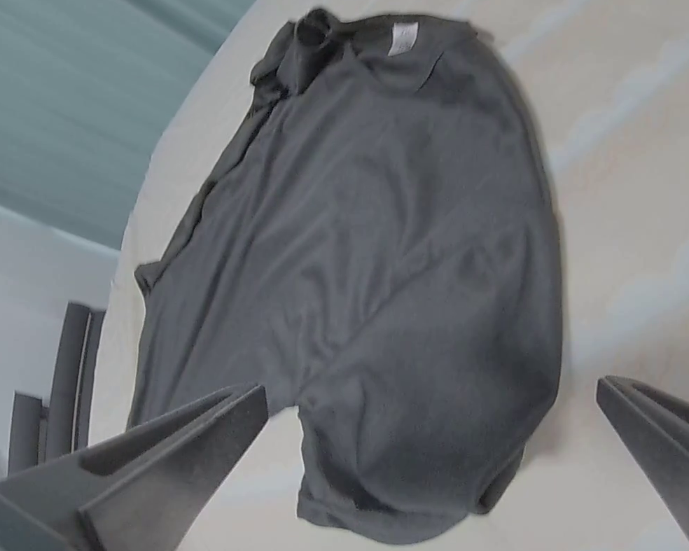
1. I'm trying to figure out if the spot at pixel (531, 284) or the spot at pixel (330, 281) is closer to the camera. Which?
The spot at pixel (531, 284) is nearer.
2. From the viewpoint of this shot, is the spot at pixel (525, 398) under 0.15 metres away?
Yes
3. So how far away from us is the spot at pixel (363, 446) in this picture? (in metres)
About 0.174 metres from the camera.
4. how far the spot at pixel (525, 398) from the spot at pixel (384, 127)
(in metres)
roughly 0.192 metres
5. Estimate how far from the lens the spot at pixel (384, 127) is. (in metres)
Depth: 0.236 metres.
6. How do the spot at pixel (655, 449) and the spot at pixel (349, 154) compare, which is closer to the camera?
The closer one is the spot at pixel (655, 449).
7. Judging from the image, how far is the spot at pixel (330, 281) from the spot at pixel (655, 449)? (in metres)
That's roughly 0.196 metres.
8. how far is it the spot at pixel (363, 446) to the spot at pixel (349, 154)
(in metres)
Just about 0.191 metres.
